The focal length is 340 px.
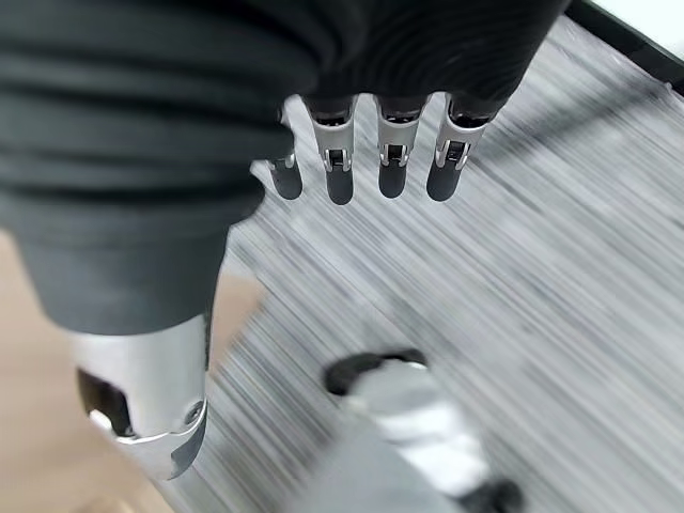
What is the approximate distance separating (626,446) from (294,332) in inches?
22.93

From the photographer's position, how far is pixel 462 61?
2.56 inches

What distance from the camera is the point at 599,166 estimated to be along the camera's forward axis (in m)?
0.615

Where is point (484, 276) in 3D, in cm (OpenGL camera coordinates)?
(28.7, -0.9, -61.4)

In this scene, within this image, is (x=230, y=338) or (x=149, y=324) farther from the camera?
(x=230, y=338)

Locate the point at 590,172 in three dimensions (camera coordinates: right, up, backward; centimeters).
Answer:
(47.9, 17.9, -61.5)

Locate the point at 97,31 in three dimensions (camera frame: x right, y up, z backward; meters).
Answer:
(-0.025, 0.026, -0.036)

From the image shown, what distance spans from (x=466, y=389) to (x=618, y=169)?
0.481 metres

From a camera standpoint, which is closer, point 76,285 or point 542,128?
point 76,285

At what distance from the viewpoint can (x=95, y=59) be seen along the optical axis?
1.50 inches

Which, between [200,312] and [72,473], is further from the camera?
[72,473]

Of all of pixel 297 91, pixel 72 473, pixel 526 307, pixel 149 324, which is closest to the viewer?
pixel 297 91

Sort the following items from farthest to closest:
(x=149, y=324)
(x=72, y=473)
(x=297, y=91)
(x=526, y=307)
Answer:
(x=526, y=307) → (x=72, y=473) → (x=149, y=324) → (x=297, y=91)

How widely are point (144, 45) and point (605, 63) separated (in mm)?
898

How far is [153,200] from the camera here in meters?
0.051

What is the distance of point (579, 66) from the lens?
64.9 centimetres

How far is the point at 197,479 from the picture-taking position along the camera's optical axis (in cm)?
64.6

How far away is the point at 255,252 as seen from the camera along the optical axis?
2.285 feet

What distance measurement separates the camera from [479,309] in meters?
0.606

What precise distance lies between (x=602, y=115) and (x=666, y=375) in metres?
0.468

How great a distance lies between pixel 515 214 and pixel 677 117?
1.117 feet

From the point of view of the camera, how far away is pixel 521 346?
1.921 feet

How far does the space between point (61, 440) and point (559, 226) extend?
2.641 ft
